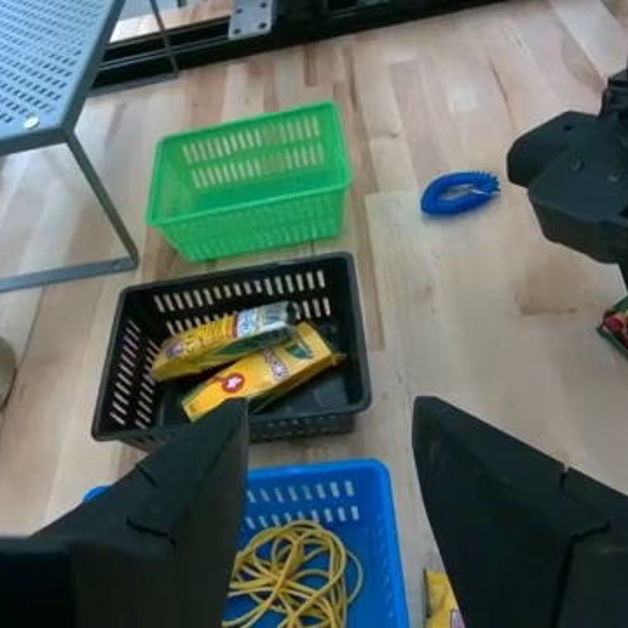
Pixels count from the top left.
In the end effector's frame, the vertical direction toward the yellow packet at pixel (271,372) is down.
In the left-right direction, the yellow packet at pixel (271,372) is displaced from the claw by 0.7in to the left.
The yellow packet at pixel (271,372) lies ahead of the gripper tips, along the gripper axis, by 8.1in.
